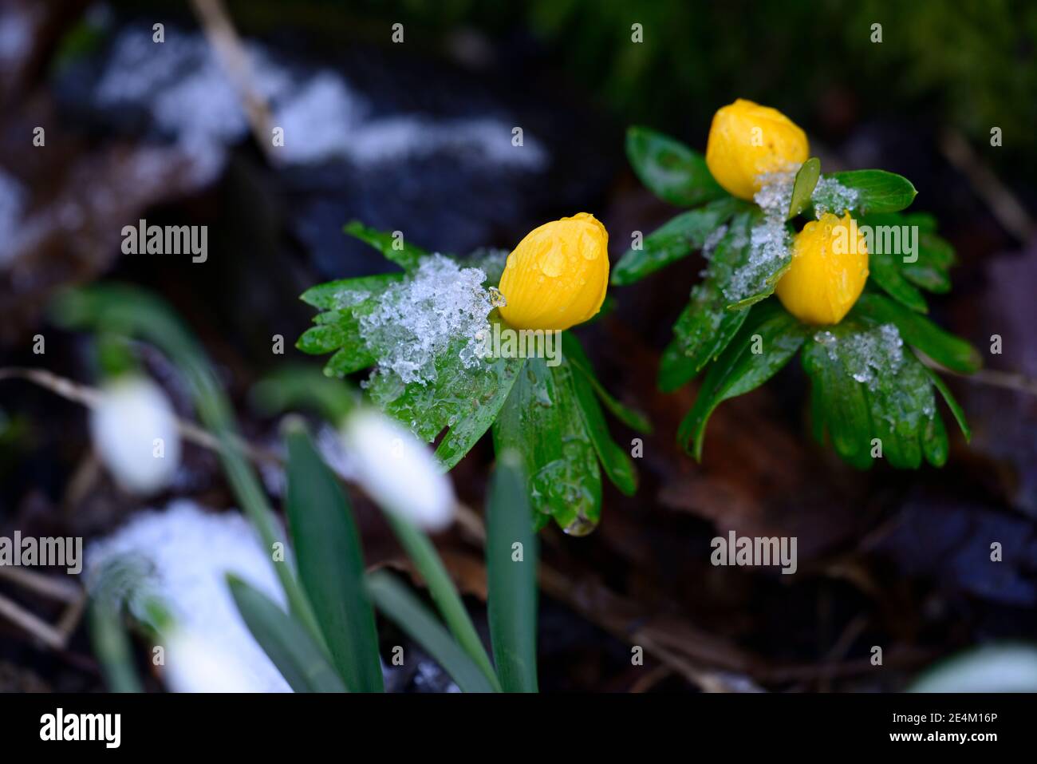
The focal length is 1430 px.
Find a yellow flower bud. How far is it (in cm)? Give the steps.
Position in the image: (557, 274)
Opposite edges: (514, 327), (600, 222)
Size in the image = √((600 − 514)² + (327 − 222)²) = 136 px
True size ≈ 1.9 cm
Depth = focal length × true size / size in the image = 1430 × 1.9 / 136 = 20.0 cm
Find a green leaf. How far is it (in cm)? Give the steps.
Position in the image: (331, 563)
Opposite edges: (293, 421), (366, 691)
Size in the image = √((366 − 293)² + (691 − 421)²) = 280 px
True size ≈ 3.9 cm
Depth = focal length × true size / size in the image = 1430 × 3.9 / 280 = 19.9 cm
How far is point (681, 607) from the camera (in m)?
0.263
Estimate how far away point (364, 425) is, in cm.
19.8
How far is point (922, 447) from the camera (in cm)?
21.0
